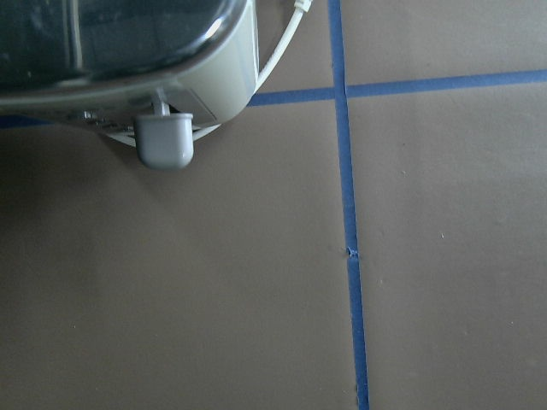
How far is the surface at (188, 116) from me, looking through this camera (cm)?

I'd estimate 19 cm.

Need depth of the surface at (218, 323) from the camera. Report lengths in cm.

The depth is 34 cm.

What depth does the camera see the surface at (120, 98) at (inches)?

7 in, roughly.

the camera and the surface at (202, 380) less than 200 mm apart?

nope

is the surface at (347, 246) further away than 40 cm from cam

nope

